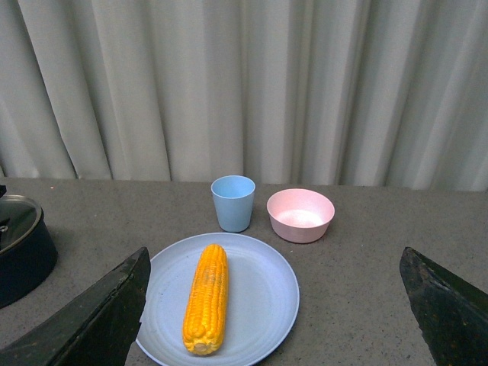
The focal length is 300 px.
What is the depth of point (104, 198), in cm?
65.9
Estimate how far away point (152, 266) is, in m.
0.447
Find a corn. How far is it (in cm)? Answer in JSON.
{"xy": [203, 323], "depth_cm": 33.8}
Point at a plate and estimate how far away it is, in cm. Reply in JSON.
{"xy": [263, 303], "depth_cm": 41.5}
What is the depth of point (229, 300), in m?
0.419
